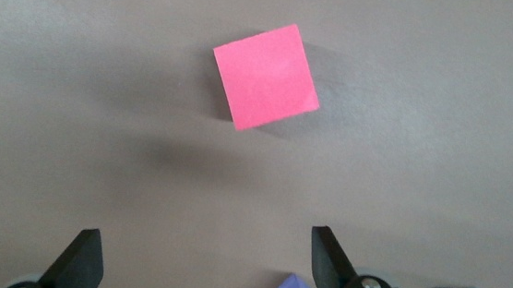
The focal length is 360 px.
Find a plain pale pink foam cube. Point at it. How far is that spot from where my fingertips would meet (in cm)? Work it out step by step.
Where the fingertips would meet: pixel (207, 232), depth ≈ 16.4 cm
Plain pale pink foam cube: pixel (264, 70), depth ≈ 24.4 cm
Ahead = object depth - fingertip depth = 24.4 - 16.4 = 8.0 cm
Right of the fingertips ≈ 3.4 cm
Down from the fingertips ≈ -8.1 cm
Distance = √(ahead² + right² + down²) = √(8.0² + 3.4² + (-8.1)²) = 11.9 cm
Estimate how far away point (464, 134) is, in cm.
29.6
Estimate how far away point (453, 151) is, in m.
0.297
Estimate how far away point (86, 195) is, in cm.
31.3
